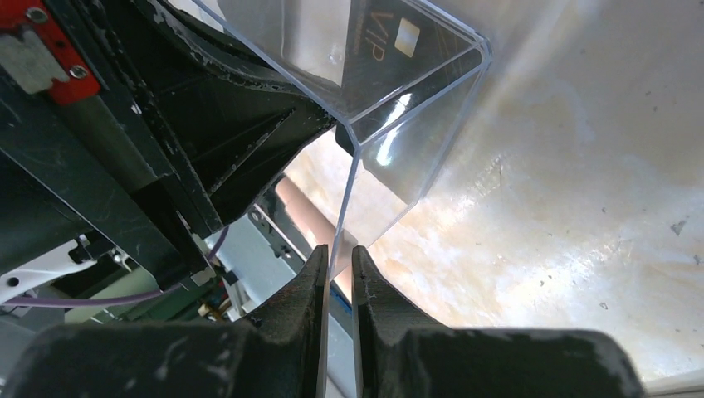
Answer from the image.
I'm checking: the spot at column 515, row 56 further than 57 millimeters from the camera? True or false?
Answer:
True
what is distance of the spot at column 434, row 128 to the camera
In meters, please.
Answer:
Roughly 0.142 meters
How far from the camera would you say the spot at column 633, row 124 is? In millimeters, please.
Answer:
Roughly 94 millimeters
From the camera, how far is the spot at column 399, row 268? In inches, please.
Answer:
Roughly 9.3 inches
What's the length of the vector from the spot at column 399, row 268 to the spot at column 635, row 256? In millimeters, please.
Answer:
Roughly 139 millimeters
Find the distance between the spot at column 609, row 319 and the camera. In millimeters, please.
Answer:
Roughly 135 millimeters
